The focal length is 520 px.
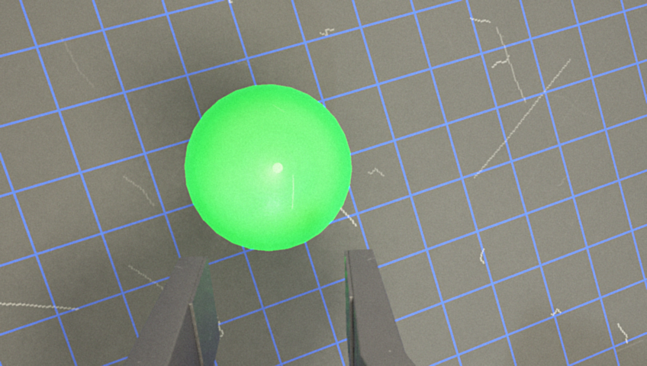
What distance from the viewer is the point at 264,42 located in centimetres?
20.8

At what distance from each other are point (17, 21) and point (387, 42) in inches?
5.54

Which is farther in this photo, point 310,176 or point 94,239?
point 94,239

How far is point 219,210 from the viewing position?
6.30 inches

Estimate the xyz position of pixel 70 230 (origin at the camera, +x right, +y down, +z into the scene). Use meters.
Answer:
(-0.095, 0.018, 0.196)

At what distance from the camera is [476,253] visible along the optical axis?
227 millimetres

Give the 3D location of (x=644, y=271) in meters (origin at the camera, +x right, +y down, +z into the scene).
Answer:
(0.149, 0.041, 0.243)

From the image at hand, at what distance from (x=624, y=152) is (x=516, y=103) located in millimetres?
58

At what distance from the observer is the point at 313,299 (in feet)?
0.703

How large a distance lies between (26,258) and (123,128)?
0.196ft

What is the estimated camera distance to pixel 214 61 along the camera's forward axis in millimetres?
204

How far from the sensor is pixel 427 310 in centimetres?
22.4

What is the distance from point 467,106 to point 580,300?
0.103 metres

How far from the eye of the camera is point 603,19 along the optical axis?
0.235 metres

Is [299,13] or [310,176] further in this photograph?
[299,13]

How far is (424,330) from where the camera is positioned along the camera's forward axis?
224 mm

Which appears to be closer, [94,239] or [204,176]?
[204,176]
